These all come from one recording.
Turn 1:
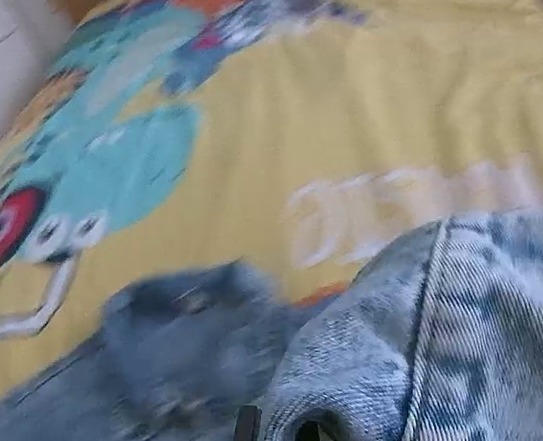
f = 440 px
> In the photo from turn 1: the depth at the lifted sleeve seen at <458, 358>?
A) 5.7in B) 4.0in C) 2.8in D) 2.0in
B)
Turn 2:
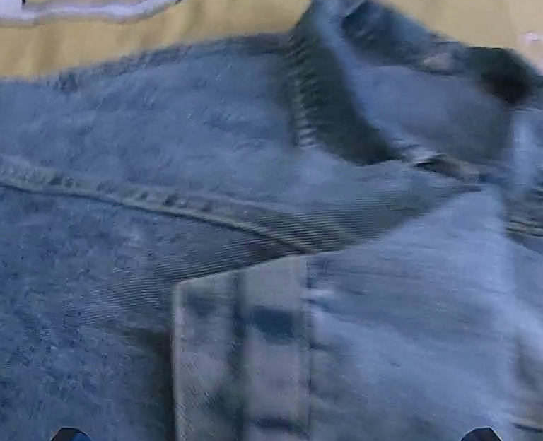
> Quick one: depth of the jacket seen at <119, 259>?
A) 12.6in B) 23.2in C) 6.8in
C)
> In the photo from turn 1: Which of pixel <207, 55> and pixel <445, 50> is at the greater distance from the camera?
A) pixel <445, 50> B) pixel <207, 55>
B)
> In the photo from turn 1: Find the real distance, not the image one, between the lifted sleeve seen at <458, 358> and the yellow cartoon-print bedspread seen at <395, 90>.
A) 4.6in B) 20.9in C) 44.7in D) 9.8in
B)
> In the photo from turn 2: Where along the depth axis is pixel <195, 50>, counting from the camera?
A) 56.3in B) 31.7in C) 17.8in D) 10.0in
D)
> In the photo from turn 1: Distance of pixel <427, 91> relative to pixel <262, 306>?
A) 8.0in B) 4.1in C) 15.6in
C)
